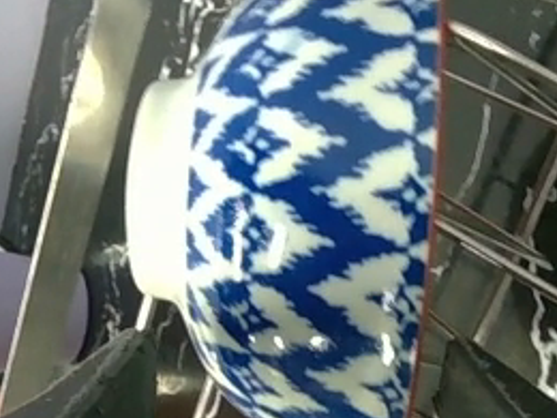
[INFO] the spot at (373,176) z-depth (millimetres): 117
[INFO] the spot at (354,131) distance from the spot at (517,412) (millimetres): 44
[INFO] distant one of the spot at (448,206), the spot at (414,329): spot at (448,206)
[INFO] the spot at (517,412) camera distance (millimetres): 101
[INFO] the spot at (354,131) depth (millimetres): 119
[INFO] direct distance the spot at (414,329)–the spot at (408,236) (millimetres): 14
